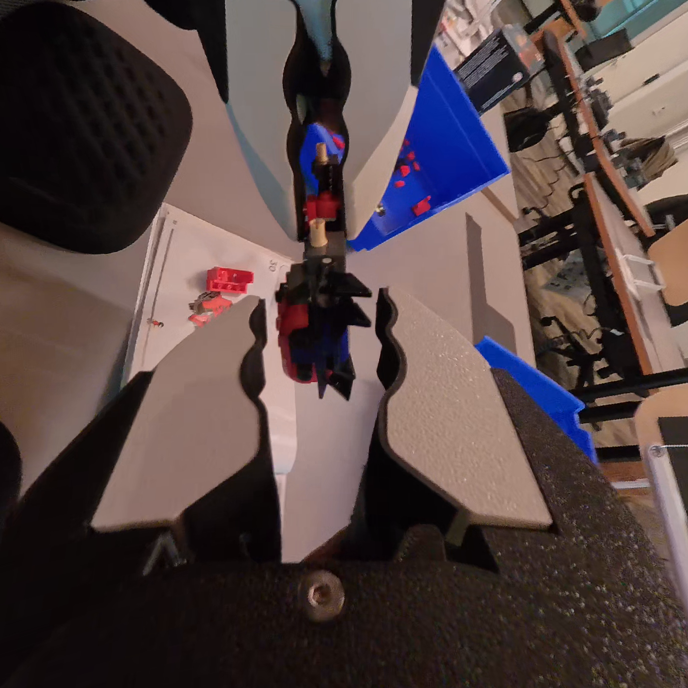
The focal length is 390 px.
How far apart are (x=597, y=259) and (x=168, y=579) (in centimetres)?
224.3

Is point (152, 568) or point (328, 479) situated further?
point (328, 479)

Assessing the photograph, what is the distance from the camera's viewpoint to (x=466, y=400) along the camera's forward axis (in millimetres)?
85

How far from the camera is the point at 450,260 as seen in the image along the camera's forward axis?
23.31 inches

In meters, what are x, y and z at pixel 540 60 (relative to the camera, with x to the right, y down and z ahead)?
(0.377, -0.548, 0.743)

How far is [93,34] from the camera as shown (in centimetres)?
26.5

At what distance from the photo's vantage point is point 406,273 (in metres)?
0.500

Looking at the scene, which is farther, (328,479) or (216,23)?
(328,479)

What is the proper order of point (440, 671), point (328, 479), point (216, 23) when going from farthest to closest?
1. point (328, 479)
2. point (216, 23)
3. point (440, 671)

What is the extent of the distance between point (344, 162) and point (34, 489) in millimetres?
125

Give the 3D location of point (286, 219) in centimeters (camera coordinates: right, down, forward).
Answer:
(-2.2, -4.8, 14.6)

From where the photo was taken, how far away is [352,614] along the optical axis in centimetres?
5.0

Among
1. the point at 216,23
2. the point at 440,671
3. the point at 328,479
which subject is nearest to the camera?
the point at 440,671

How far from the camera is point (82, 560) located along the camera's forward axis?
2.25 inches

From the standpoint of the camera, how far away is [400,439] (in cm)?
7.6

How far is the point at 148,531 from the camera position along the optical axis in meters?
0.061

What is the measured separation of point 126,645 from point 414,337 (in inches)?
3.20

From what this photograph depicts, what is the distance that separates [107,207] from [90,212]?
0.037 ft

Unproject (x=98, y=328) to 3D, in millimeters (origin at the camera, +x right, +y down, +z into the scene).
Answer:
(-154, -11, 238)

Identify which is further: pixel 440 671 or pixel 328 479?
pixel 328 479

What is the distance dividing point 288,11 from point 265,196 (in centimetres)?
6.2

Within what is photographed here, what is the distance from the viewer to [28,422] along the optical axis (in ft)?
0.668

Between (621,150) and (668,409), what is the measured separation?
86.22 inches
